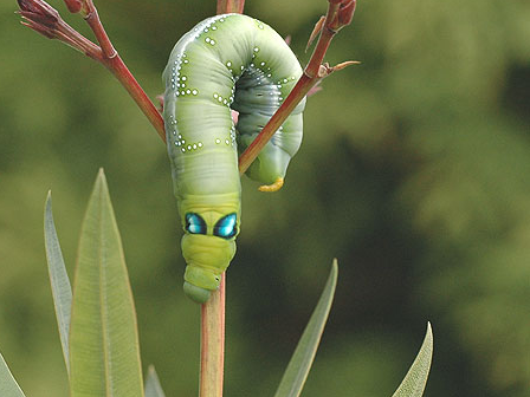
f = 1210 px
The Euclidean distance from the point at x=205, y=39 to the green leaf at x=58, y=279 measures 6.4 centimetres.
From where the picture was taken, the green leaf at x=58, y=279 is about 25.0 centimetres away.
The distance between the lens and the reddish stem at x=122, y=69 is 21.1 centimetres.
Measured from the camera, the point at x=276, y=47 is 22.7 centimetres away.
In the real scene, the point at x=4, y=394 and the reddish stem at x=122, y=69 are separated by 6.9 centimetres, point to point.
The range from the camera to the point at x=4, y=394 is 23.4 centimetres.
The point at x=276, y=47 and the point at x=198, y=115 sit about 2.4 centimetres from each other.
